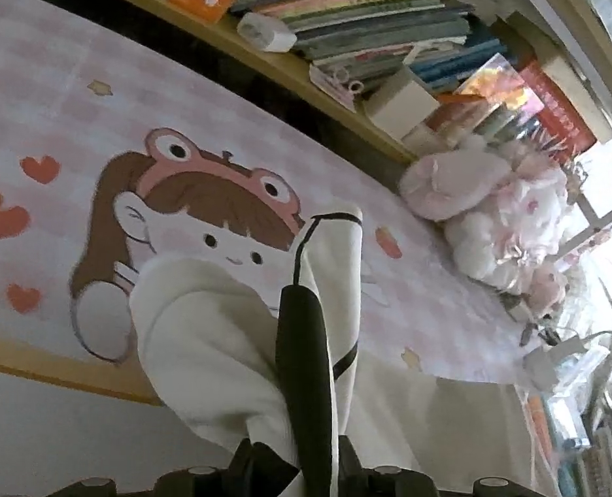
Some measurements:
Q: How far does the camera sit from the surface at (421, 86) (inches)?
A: Maybe 21.2 inches.
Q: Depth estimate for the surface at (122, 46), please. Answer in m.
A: The camera is 0.395 meters from the surface at (122, 46).
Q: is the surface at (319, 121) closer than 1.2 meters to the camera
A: yes
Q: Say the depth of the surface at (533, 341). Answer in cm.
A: About 64.0 centimeters.
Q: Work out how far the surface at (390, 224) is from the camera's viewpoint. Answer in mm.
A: Approximately 523 millimeters.
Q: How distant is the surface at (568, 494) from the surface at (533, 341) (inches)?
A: My estimate is 9.5 inches.
